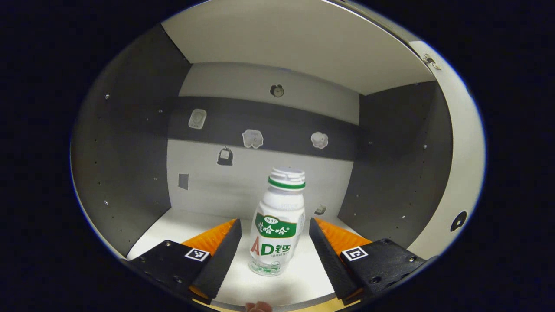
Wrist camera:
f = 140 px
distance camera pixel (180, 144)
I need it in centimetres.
Estimated at 26.1 cm.
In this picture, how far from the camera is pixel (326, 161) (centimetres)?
Approximately 33.9 cm.
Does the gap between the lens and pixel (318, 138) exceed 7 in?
yes
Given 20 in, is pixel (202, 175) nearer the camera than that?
yes
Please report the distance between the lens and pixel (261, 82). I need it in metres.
Close to 0.274 m.
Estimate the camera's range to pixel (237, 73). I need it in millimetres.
The depth is 259 mm.
